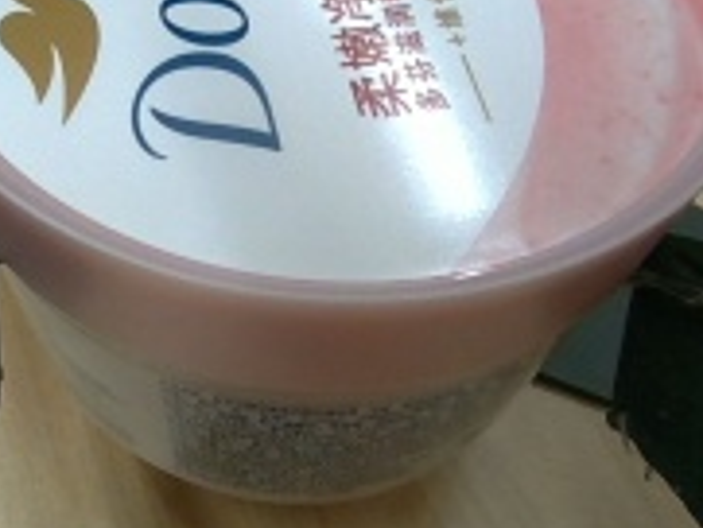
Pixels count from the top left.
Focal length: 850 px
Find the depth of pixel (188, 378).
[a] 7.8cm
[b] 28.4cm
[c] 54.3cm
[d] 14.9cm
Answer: a
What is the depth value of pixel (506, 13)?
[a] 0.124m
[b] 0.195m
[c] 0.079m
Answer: c
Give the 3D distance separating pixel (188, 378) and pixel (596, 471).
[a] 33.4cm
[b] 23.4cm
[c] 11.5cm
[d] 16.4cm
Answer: c
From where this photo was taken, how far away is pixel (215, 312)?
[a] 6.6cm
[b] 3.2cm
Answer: a
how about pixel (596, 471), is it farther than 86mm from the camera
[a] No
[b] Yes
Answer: b
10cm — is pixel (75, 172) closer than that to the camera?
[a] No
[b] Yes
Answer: b
